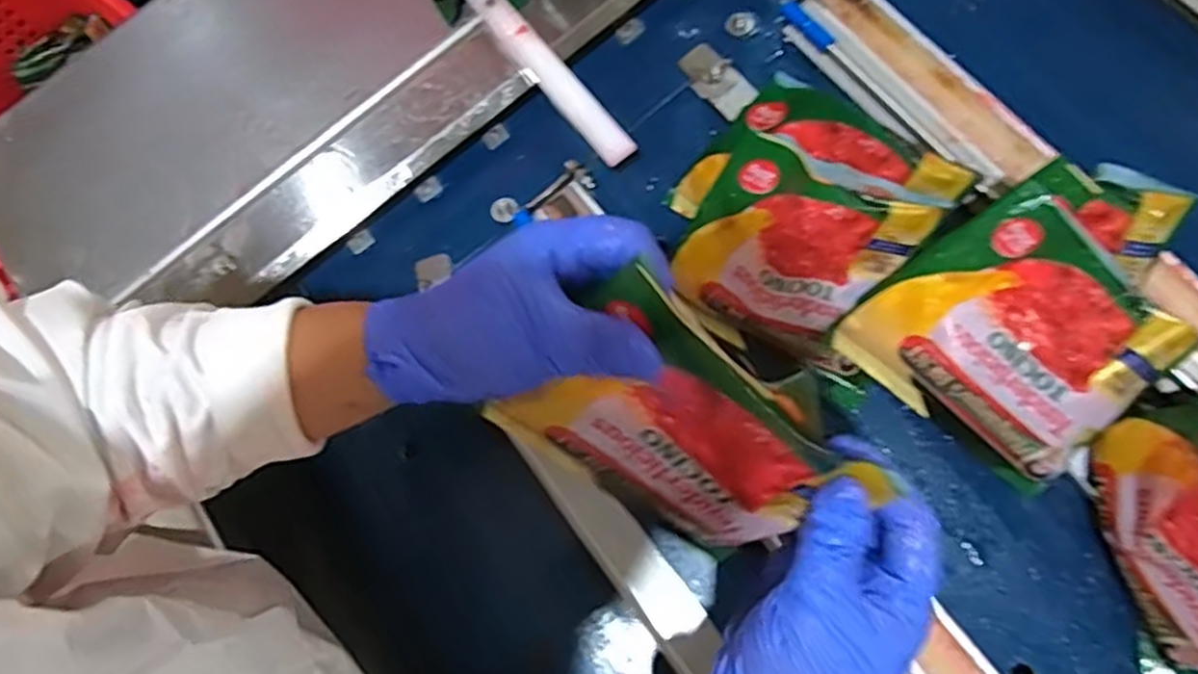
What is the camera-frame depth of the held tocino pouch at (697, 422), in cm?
32.1
